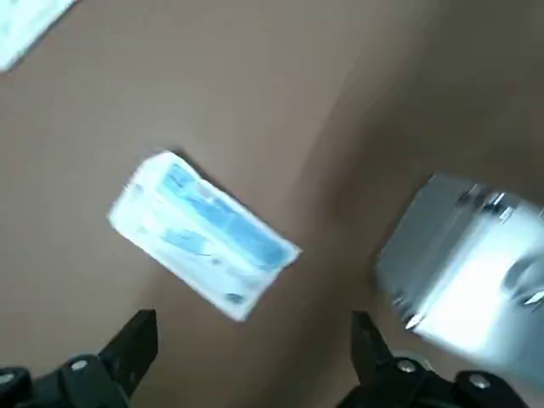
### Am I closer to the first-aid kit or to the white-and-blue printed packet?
Between the first-aid kit and the white-and-blue printed packet, my fingertips are closest to the first-aid kit.

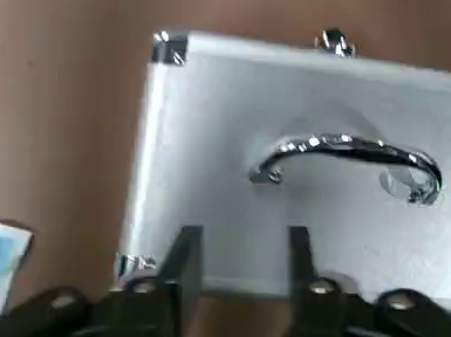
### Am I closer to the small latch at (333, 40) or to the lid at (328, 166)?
Between the small latch at (333, 40) and the lid at (328, 166), my fingertips are closest to the lid.

